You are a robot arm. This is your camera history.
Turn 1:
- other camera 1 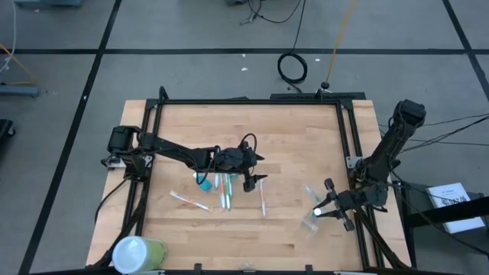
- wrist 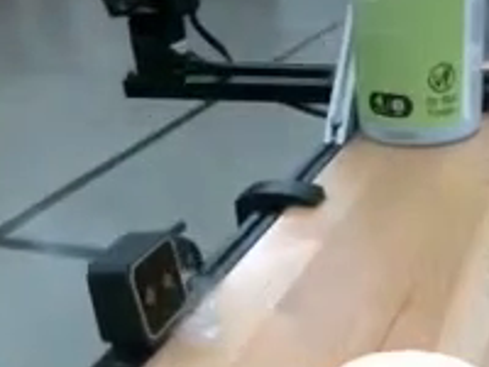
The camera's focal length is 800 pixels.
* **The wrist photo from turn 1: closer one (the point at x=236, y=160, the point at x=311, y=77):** the point at x=311, y=77
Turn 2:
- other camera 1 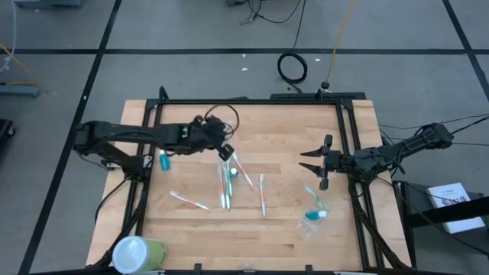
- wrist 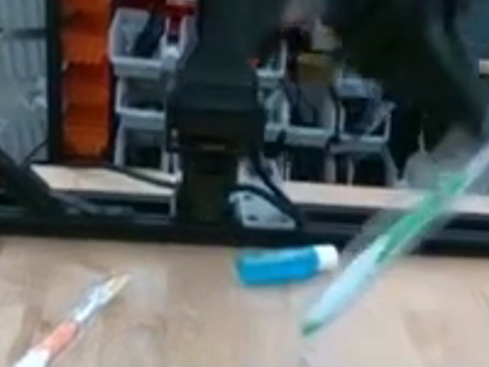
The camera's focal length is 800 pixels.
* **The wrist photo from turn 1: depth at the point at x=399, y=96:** 0.64 metres
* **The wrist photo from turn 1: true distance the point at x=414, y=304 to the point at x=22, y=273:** 2.05 metres
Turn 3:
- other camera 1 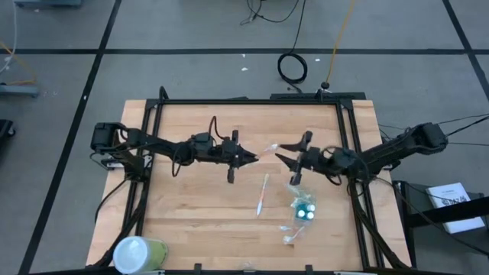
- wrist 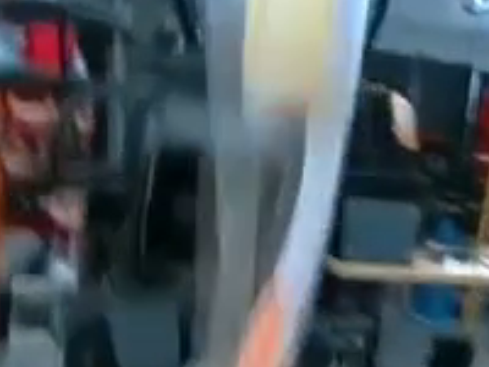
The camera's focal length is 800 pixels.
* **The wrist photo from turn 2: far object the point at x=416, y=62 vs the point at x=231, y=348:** the point at x=231, y=348
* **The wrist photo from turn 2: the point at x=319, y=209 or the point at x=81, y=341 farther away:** the point at x=319, y=209
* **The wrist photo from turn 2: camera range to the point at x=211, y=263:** 0.69 metres
